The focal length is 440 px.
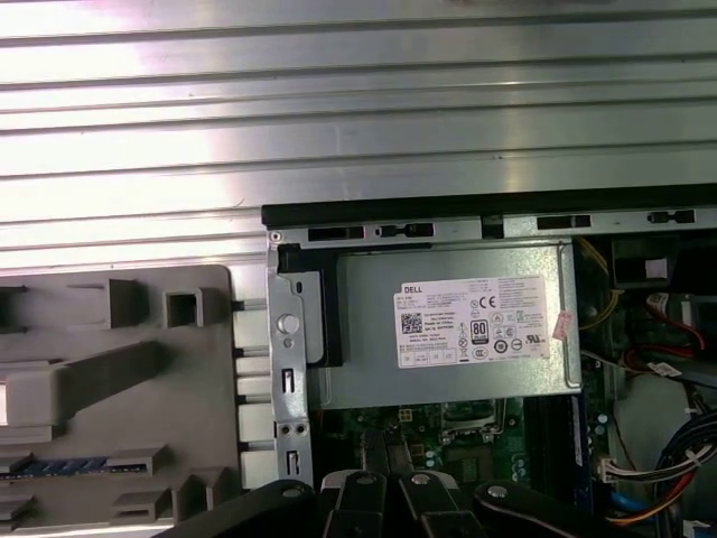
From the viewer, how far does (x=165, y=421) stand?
14.50 inches

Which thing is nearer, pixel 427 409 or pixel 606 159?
pixel 427 409

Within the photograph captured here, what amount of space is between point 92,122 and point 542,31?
0.407 metres

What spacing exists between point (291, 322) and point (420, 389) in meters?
0.073

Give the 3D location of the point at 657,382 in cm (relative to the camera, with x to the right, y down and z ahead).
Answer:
(25.6, 9.3, 37.7)

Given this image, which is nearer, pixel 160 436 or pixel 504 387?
pixel 504 387

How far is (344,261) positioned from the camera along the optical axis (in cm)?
22.1

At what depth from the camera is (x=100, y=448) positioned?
0.366m

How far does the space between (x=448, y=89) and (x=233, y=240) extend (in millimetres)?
231

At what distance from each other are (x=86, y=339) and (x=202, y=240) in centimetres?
12.6

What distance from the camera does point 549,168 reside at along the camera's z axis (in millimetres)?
390

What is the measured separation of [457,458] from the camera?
1.177 feet

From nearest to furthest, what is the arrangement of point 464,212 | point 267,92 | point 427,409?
point 464,212, point 427,409, point 267,92

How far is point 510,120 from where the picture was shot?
0.390 metres

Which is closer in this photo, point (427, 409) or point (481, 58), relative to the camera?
point (427, 409)

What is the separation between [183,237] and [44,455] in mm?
214

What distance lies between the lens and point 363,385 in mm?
221

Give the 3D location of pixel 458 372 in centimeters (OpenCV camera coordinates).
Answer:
(5.0, 4.9, 22.3)

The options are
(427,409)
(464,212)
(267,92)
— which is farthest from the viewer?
(267,92)

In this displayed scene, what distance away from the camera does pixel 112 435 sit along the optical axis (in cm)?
36.6

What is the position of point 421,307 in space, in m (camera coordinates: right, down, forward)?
(0.032, 0.017, 0.223)

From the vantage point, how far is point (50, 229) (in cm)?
37.8

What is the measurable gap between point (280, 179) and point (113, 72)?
175 millimetres
